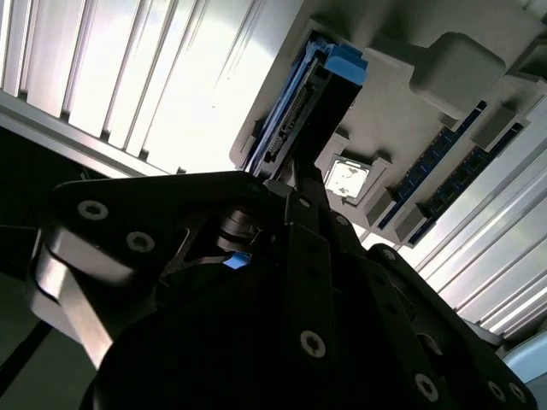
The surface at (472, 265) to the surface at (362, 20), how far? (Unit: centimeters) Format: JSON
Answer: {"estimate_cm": 28}
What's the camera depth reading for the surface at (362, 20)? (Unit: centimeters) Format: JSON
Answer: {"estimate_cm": 26}
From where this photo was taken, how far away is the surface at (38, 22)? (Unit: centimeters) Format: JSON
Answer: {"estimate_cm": 28}
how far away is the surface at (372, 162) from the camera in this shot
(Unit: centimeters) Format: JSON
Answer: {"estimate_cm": 31}
